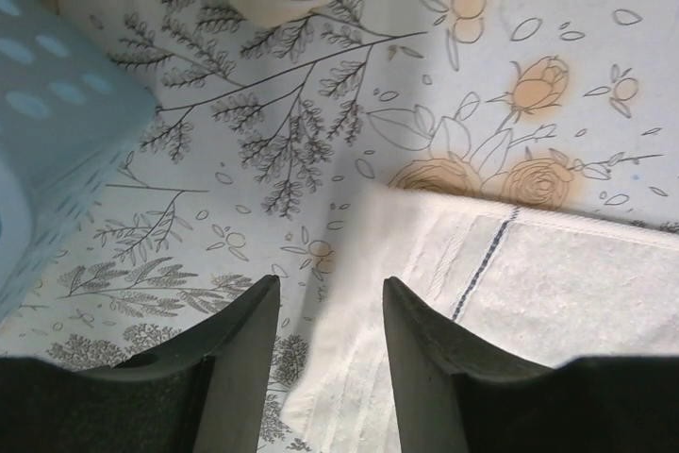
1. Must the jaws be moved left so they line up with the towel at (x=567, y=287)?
No
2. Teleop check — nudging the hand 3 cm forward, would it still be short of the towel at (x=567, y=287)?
No
